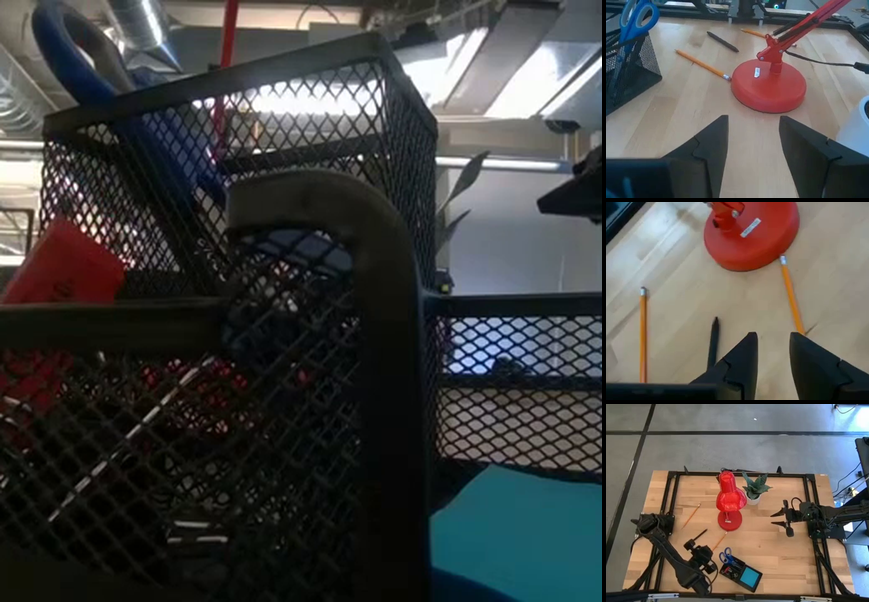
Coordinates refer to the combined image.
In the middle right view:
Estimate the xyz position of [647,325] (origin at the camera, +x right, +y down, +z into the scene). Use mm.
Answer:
(-144, 38, 342)

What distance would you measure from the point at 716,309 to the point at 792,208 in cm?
17.3

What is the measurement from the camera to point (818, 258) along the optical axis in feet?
0.845

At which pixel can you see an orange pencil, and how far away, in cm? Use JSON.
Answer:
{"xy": [791, 297], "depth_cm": 24.9}

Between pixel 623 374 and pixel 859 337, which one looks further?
pixel 623 374

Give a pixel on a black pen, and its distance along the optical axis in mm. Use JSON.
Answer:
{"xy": [712, 341], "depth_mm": 272}

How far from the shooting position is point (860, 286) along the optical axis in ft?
0.732

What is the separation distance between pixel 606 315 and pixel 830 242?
39.8cm

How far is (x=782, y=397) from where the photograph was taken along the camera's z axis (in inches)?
8.44

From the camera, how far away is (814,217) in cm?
28.4

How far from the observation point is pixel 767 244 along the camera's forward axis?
0.271 m

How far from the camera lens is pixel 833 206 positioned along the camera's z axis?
0.909ft

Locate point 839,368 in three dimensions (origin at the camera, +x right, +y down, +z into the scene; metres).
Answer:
(0.032, 0.021, 0.064)

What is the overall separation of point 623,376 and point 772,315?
0.799ft

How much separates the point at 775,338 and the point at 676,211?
340mm

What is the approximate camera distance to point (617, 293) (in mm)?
410

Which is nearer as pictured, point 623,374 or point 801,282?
point 801,282

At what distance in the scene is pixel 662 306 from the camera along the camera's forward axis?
342 millimetres

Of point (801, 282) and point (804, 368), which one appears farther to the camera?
point (801, 282)
